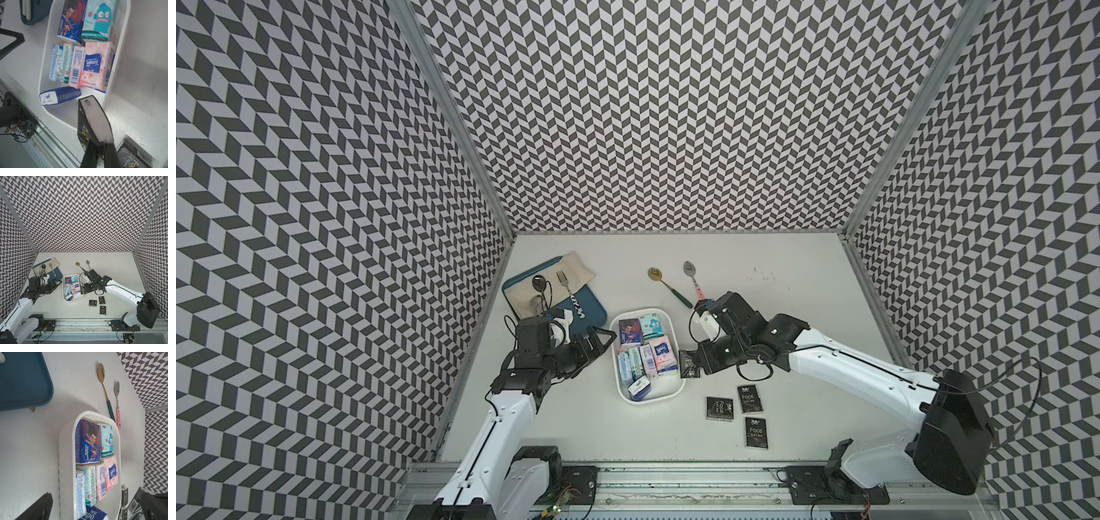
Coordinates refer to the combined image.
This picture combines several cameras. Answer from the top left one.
> So how far away from us is the dark blue Tempo packet at pixel (59, 96) in this picture?
A) 190 millimeters
B) 333 millimeters
A)
> Can you measure the blue warrior-print packet at pixel (71, 19) to the dark blue Tempo packet at pixel (59, 96)?
A) 36 millimeters
B) 70 millimeters
C) 139 millimeters
C)
